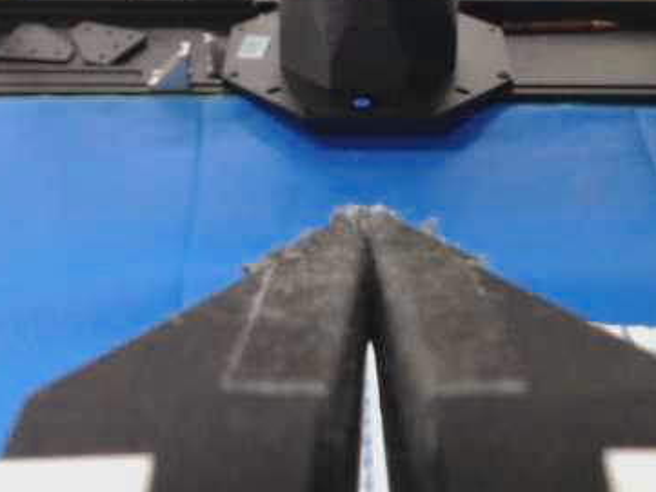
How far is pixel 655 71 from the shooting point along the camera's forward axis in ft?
2.617

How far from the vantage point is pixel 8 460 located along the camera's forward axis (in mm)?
80

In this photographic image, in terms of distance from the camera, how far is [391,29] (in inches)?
28.00

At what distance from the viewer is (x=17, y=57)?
82.5 centimetres

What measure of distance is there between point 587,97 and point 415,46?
0.430 ft

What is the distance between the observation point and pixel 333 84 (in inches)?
28.94

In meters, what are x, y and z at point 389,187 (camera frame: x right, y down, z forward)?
(0.036, -0.034, 0.680)

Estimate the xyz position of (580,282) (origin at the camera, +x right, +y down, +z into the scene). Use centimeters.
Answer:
(2.5, 0.4, 11.9)

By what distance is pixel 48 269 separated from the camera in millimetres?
622

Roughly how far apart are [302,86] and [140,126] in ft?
0.346

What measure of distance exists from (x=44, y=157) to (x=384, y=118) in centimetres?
20.7

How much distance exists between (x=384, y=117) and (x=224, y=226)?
5.16 inches

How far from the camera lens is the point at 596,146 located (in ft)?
2.368

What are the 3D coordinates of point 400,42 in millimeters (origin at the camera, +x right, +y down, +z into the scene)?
(44, -125, 718)

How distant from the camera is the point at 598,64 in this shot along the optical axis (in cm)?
80.8

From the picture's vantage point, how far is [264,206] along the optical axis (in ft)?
2.184

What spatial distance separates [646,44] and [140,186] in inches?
15.02
